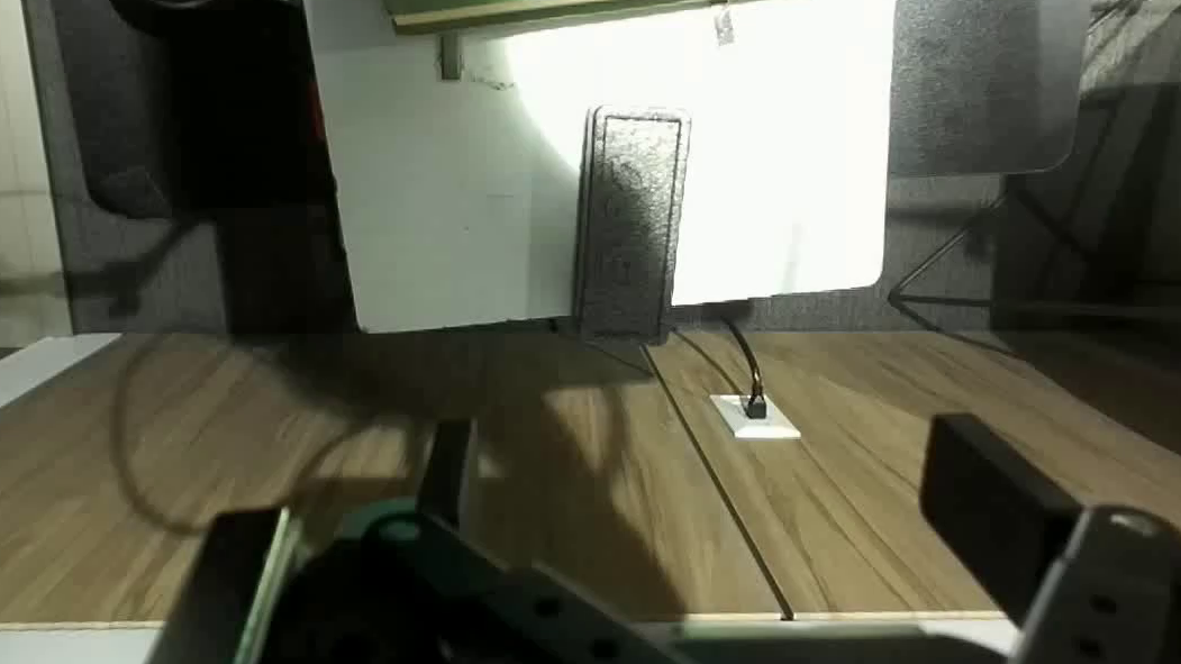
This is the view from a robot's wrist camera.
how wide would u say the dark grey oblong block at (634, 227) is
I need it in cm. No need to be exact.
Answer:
about 5 centimetres
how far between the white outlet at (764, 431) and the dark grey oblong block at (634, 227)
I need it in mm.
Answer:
about 677 millimetres
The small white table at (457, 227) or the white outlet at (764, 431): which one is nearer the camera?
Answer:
the small white table
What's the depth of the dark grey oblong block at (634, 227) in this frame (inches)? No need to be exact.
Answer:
about 18 inches
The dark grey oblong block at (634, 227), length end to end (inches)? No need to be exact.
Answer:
about 5 inches
